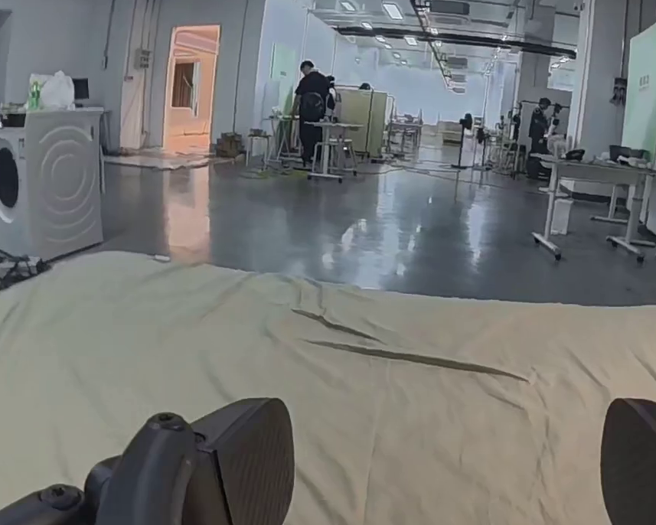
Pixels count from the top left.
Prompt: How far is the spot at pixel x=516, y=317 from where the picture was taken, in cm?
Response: about 88.2 cm

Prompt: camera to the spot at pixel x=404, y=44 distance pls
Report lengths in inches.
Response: about 255.4 in

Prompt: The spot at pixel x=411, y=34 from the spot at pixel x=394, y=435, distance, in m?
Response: about 7.150 m

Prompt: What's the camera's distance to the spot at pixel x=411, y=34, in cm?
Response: about 639.2 cm

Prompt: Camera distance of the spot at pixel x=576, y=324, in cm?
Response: about 82.9 cm

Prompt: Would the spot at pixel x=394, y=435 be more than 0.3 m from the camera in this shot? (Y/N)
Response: Y

